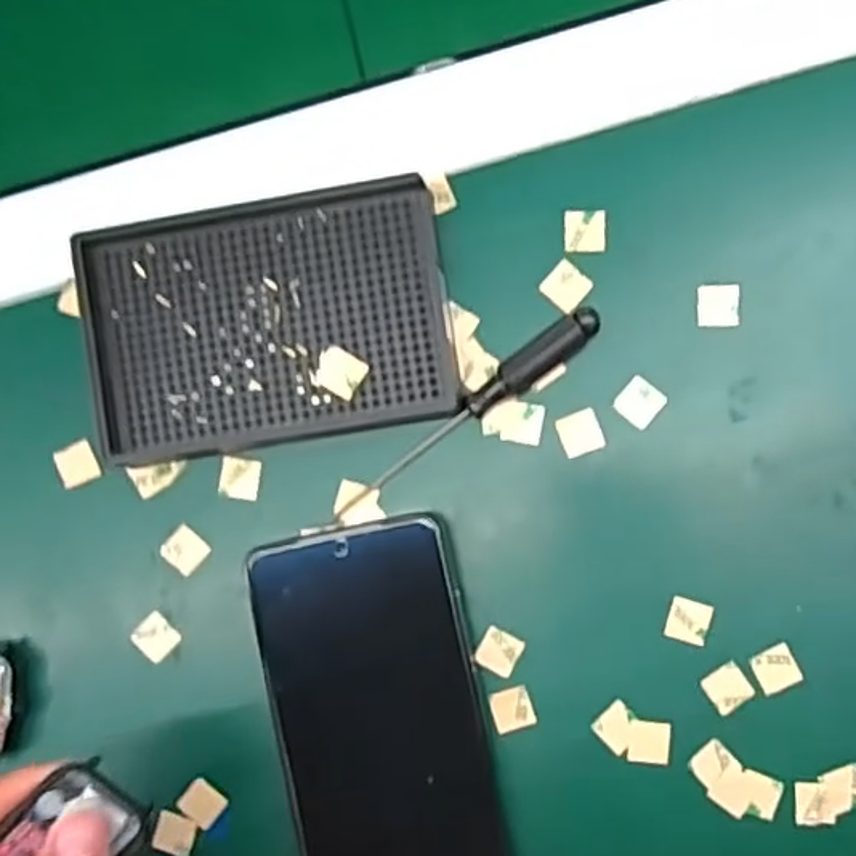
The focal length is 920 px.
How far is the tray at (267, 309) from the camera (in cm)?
35.5
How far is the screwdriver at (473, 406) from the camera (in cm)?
35.2
